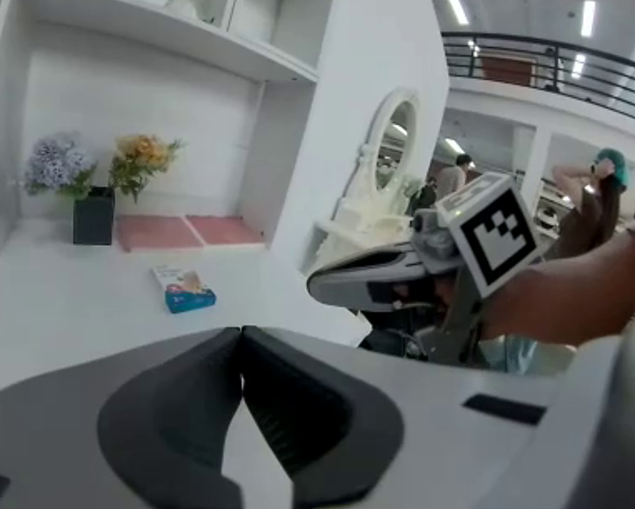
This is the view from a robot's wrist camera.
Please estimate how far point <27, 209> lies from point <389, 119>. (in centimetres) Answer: 157.8
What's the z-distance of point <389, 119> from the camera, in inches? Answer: 49.8
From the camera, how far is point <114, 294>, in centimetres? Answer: 34.4
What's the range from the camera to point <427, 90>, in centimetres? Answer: 161.8
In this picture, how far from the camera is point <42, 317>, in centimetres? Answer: 22.5
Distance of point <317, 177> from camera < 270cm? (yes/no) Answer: Yes
